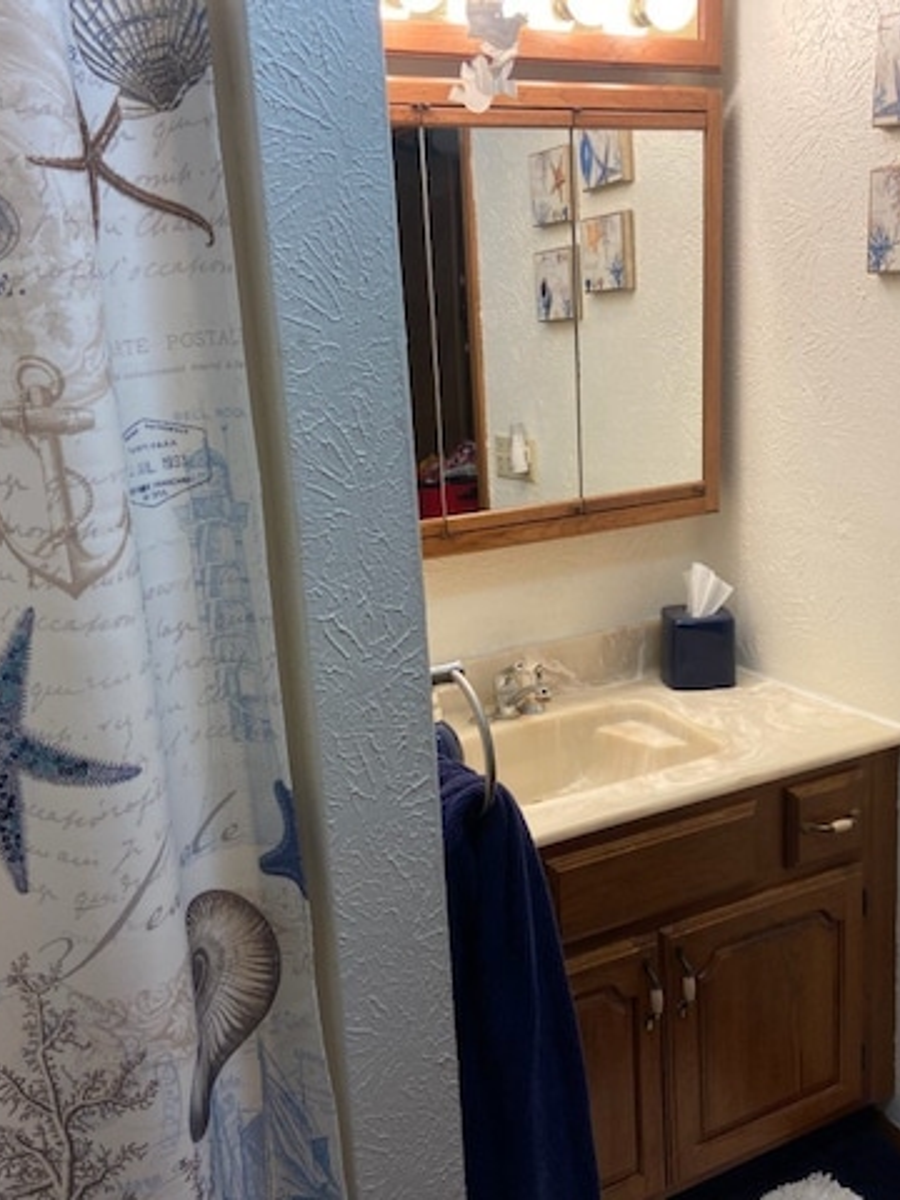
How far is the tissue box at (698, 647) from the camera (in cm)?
222.7
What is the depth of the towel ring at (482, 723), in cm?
117.3
